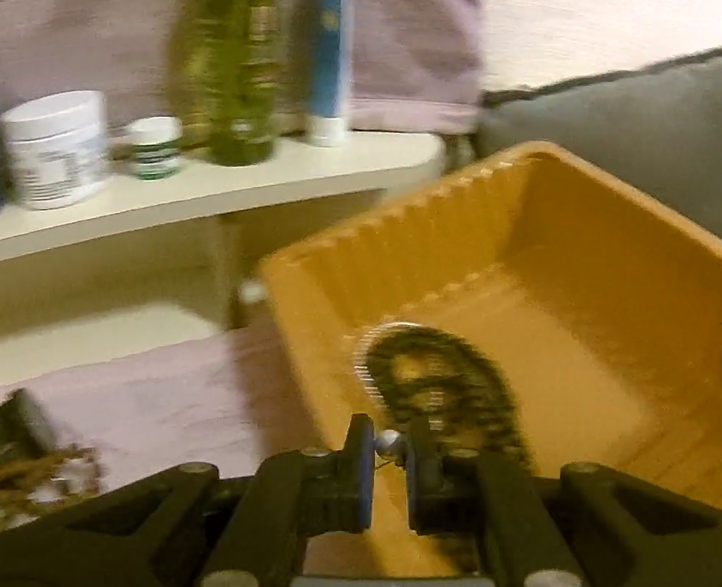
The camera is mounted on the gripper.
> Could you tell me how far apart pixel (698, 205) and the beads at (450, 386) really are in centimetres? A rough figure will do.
19 cm
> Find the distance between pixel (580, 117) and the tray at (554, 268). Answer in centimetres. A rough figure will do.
11 cm
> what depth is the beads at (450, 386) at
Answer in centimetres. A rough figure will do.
29 cm
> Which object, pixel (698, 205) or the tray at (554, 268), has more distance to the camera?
The tray at (554, 268)
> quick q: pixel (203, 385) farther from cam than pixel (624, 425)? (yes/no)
Yes
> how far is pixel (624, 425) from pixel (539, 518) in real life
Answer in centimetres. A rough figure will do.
20 cm
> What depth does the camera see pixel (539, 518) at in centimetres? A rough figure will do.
7 cm
